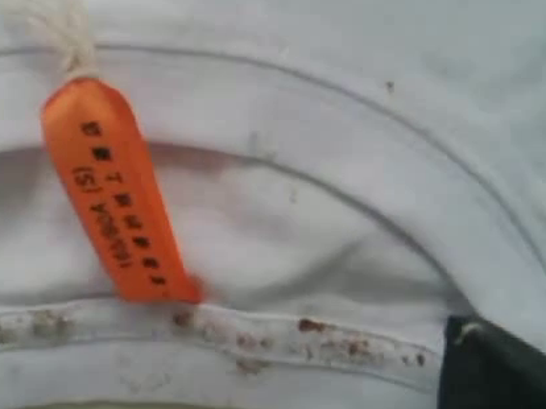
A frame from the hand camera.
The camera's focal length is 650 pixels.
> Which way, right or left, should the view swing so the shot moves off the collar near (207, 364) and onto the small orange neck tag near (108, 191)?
left
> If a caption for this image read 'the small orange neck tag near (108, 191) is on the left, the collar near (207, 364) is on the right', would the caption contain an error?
no
